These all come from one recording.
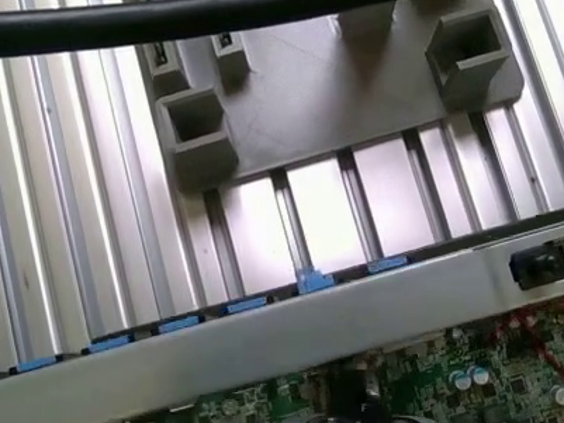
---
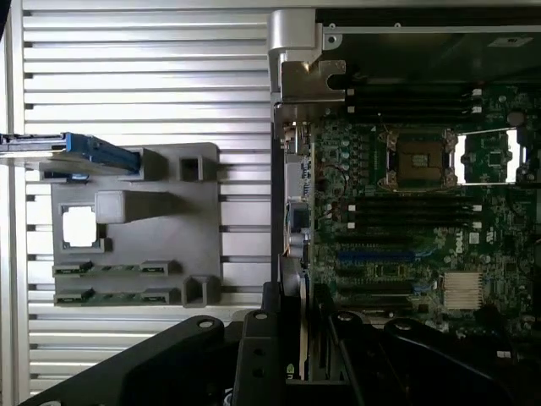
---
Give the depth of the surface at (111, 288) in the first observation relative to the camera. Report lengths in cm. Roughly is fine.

31 centimeters

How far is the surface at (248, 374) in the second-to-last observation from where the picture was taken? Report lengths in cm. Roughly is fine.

13 centimeters

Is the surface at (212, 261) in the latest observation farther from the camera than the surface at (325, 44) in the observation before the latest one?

yep

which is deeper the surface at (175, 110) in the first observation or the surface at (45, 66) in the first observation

the surface at (45, 66) in the first observation

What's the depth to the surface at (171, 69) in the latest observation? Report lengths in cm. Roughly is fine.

43 centimeters

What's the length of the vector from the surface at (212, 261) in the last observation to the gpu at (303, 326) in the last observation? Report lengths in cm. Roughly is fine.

31 centimeters

